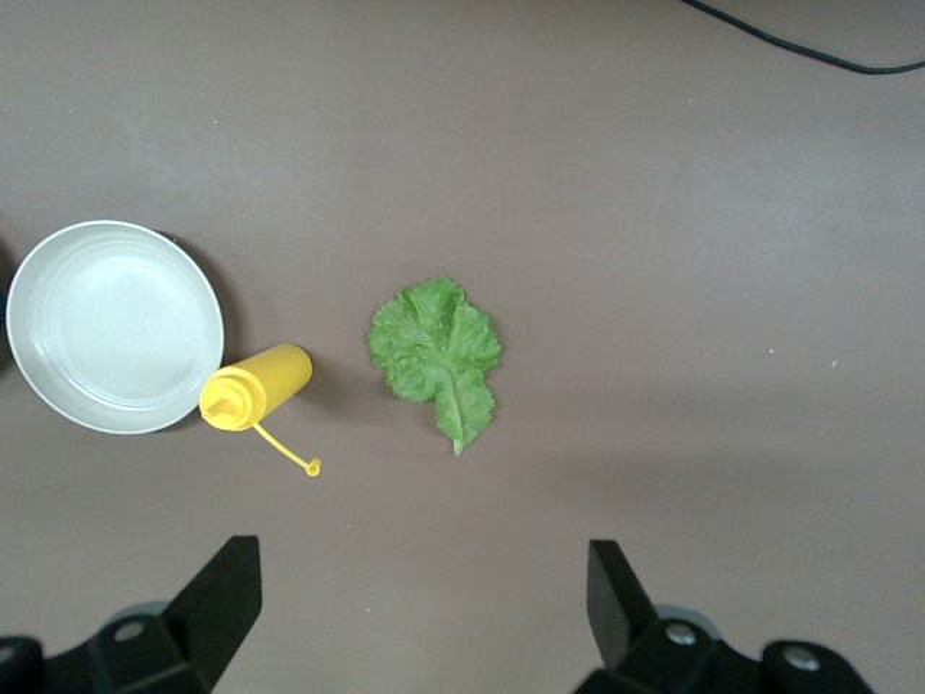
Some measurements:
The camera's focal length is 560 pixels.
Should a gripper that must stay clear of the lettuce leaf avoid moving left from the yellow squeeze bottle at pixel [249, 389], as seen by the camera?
No

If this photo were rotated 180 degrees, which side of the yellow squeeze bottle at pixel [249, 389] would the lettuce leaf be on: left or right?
Left

